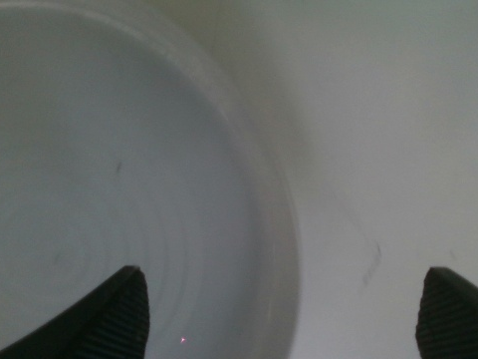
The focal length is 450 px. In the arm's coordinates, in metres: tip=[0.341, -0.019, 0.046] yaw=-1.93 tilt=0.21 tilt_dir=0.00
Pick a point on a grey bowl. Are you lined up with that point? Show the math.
Grey bowl: at (72, 179)
Going straight down, the gripper lands at: (284, 257)
Gap right in the picture ≈ -0.075 m
Gap up in the picture ≈ 0.026 m
Picture right, in the arm's axes = (cos(yaw), sin(yaw)) = (cos(-1.93), sin(-1.93)) = (-0.352, -0.936)
Picture up, in the arm's axes = (-sin(yaw), cos(yaw)) = (0.936, -0.352)
Move = gap right * picture right + gap up * picture up = -0.075 * (-0.352, -0.936) + 0.026 * (0.936, -0.352) = (0.051, 0.061) m
Goal = tip + move = (0.341, -0.019) + (0.051, 0.061) = (0.392, 0.042) m
Distance to move = sqrt(0.051^2 + 0.061^2) = 0.080 m
Lined up (within 0.02 m)? 0.080 >= 0.02, so no
